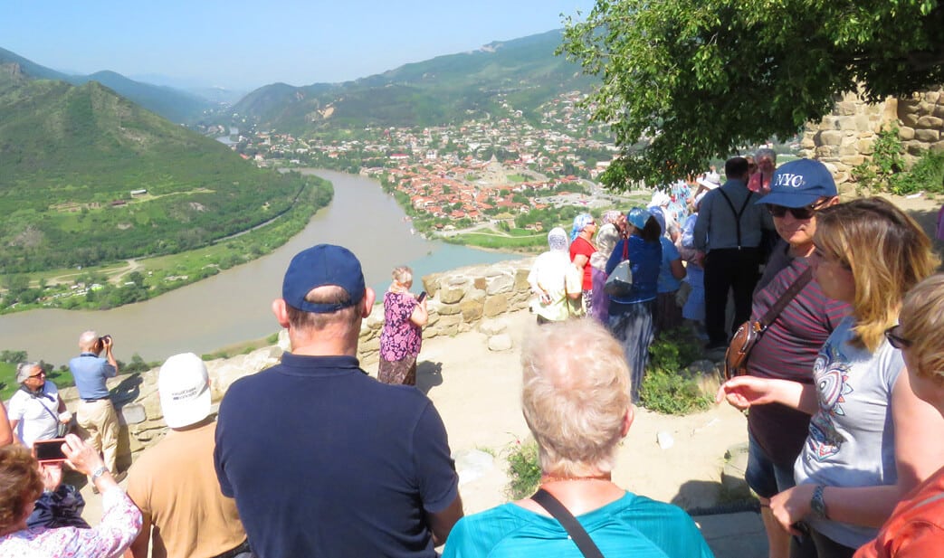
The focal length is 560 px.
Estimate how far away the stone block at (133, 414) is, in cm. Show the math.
Edges: (119, 414), (145, 414)
Actual size: about 24.7 cm
Apparent size = 145 - 119 = 26 px
Distance from the camera = focal length * actual size / apparent size = 560 * 24.7 / 26 = 532.0 cm
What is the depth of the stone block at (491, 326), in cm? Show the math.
Edges: (478, 330), (507, 324)
Actual size: about 37.1 cm
Apparent size = sqrt((507 - 478)^2 + (330 - 324)^2) = 30 px
Distance from the camera = focal length * actual size / apparent size = 560 * 37.1 / 30 = 692.5 cm
